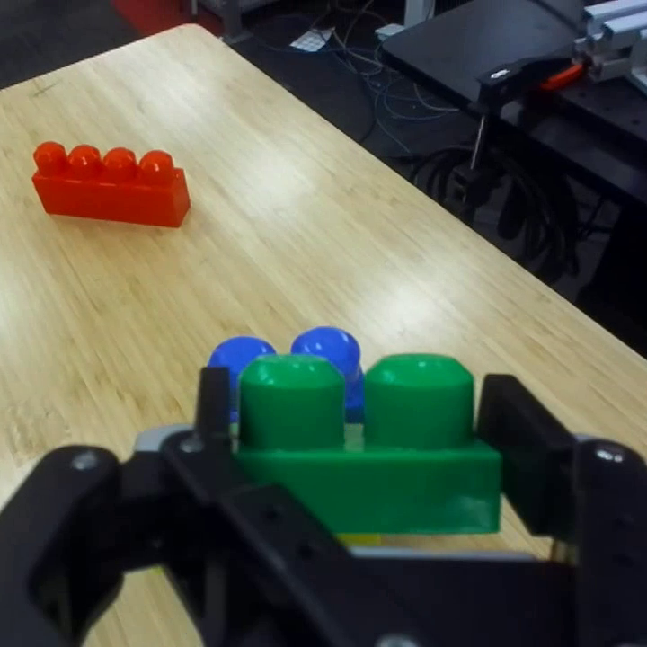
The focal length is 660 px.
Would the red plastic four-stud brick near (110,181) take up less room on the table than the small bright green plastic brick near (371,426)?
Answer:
no
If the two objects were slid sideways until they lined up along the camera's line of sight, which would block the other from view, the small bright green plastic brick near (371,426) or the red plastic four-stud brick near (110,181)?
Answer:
the small bright green plastic brick
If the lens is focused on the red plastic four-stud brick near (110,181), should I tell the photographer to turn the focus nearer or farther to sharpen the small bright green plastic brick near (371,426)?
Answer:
nearer
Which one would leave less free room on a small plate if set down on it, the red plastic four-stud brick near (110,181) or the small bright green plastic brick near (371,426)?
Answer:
the red plastic four-stud brick
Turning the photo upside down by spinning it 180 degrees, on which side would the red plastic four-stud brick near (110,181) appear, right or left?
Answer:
right
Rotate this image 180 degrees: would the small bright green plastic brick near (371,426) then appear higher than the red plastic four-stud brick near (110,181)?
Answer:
yes
